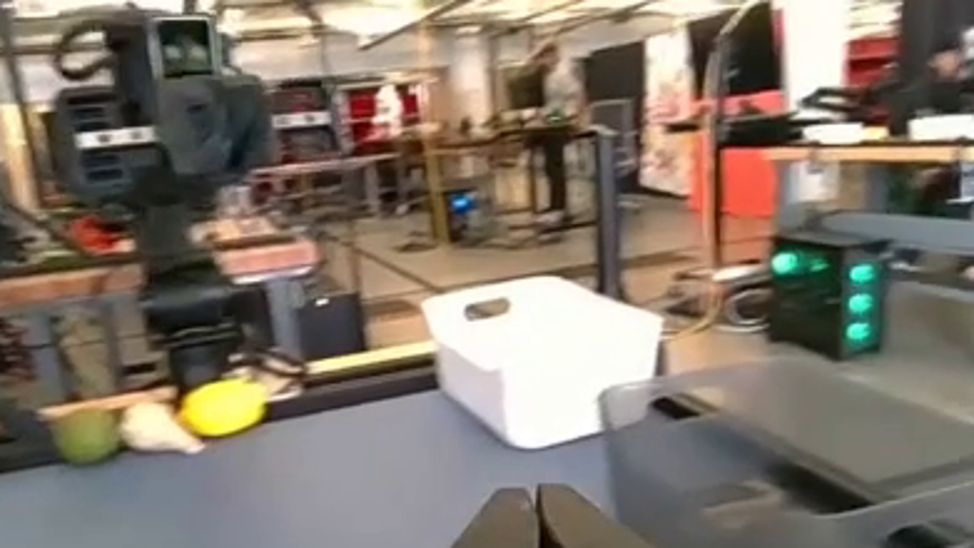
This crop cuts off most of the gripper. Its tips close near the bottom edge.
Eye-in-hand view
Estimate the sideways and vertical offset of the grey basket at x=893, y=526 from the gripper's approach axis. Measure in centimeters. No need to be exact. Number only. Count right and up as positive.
[18, -11]
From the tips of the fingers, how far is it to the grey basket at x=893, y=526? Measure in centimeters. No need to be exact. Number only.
29
